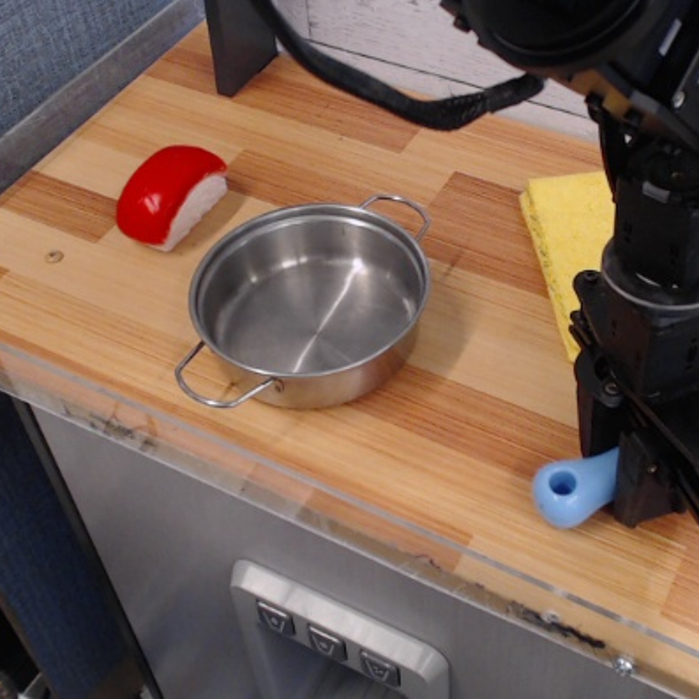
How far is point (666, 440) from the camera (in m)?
0.35
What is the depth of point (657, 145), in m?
0.31
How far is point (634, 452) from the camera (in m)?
0.35
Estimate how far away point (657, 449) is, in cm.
34.7
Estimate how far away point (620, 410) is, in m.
0.39
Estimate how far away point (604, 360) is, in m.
0.38
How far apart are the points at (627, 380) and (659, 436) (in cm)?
2.1
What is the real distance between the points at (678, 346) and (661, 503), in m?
0.08
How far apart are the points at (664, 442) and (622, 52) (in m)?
0.17
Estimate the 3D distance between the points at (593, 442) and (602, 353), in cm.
3.9
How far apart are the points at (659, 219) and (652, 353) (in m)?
0.05
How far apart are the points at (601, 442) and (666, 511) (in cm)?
3.4
